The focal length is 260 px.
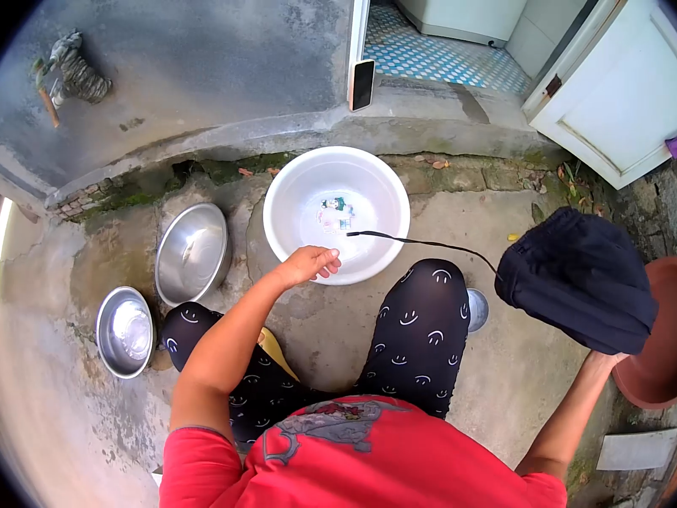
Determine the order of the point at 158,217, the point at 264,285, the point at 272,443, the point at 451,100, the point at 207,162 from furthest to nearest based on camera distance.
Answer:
1. the point at 158,217
2. the point at 207,162
3. the point at 451,100
4. the point at 264,285
5. the point at 272,443

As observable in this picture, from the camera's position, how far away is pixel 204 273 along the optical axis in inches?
36.10

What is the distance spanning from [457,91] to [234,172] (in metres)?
0.912

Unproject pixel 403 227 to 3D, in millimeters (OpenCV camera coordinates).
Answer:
(175, -71, 691)

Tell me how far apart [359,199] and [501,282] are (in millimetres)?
589

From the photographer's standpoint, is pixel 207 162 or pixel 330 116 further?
pixel 207 162

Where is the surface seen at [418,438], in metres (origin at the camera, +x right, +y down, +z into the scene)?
(0.090, 0.213, 0.236)

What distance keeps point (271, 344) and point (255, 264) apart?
27.1 cm

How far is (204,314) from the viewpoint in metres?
0.403

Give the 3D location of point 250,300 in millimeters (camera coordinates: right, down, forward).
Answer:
(-135, 71, 381)

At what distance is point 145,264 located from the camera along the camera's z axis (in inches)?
35.84

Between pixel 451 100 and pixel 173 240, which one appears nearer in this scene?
pixel 451 100

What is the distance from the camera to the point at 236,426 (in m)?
0.374

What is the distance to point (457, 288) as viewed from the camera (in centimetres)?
36.3

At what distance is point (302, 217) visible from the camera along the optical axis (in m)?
0.841

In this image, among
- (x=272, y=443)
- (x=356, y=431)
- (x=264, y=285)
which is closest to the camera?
(x=272, y=443)

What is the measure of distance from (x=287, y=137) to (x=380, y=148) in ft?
1.087

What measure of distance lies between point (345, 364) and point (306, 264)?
0.489 m

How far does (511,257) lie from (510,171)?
2.761ft

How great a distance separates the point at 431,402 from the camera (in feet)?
1.255

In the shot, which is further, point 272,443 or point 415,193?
point 415,193

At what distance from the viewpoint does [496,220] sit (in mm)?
859

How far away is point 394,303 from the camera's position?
41.3 centimetres
